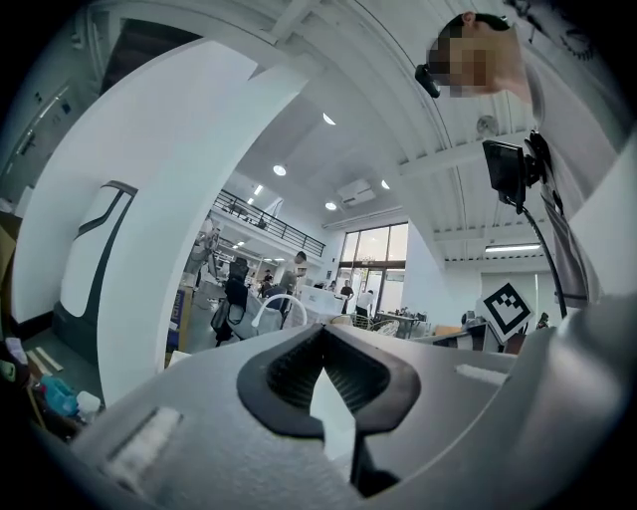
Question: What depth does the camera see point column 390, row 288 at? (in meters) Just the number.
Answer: 5.27

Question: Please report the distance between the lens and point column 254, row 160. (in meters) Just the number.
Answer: 5.54

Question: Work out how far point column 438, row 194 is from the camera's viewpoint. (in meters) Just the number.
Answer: 1.84

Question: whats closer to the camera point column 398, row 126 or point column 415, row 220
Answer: point column 398, row 126

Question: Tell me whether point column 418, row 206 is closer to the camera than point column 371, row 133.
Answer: nope

